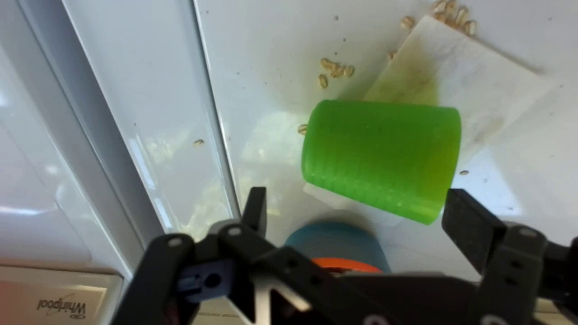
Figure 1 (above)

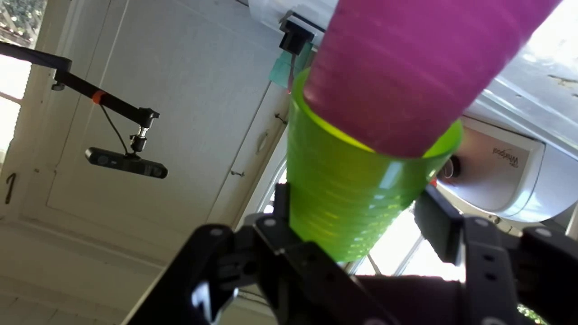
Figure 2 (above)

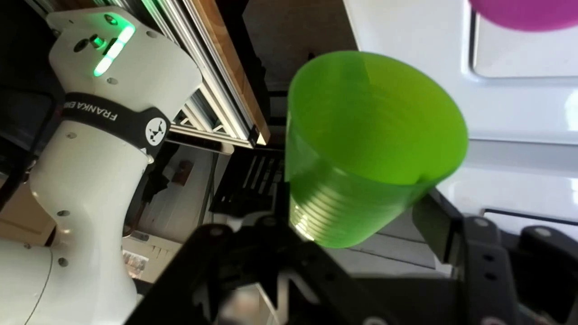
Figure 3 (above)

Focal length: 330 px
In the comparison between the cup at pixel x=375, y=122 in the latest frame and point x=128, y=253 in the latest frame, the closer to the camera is the cup at pixel x=375, y=122 in the latest frame.
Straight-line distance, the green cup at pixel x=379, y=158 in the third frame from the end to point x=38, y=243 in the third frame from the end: 42.2 cm.
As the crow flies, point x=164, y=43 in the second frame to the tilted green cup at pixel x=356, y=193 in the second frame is 136.2 cm.
